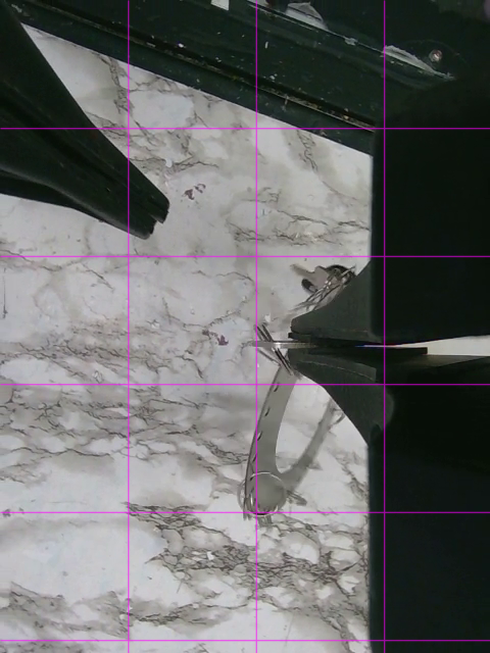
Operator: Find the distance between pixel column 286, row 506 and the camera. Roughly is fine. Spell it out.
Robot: thirty-seven centimetres
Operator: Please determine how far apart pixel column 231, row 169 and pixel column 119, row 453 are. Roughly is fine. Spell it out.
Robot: twenty-eight centimetres
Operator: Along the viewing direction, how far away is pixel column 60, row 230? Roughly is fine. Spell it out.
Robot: thirty-five centimetres
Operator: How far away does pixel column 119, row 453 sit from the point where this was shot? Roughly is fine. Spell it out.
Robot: thirty-six centimetres
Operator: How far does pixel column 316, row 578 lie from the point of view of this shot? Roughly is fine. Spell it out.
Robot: thirty-seven centimetres
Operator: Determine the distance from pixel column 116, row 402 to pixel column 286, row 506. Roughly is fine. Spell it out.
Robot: eighteen centimetres
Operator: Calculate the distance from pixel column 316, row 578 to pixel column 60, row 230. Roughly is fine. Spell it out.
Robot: thirty-nine centimetres
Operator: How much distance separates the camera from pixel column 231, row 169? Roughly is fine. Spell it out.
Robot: thirty-six centimetres
